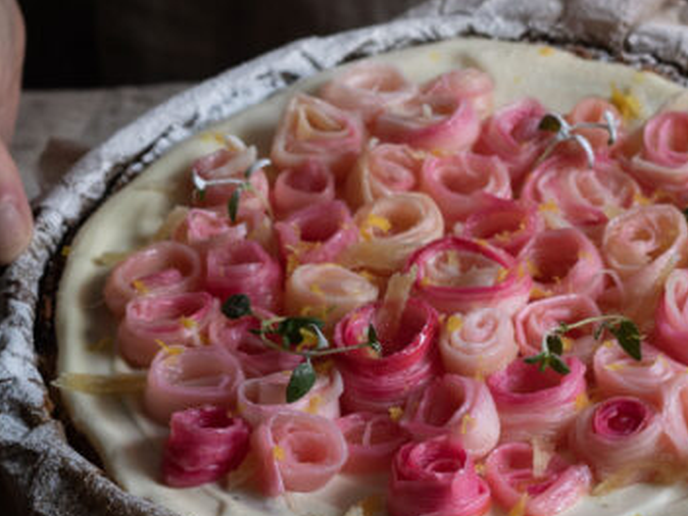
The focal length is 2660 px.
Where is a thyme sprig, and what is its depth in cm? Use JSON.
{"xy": [298, 340], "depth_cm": 67.1}
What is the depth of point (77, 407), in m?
0.673
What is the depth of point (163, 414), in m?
0.668
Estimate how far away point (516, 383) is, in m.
0.669
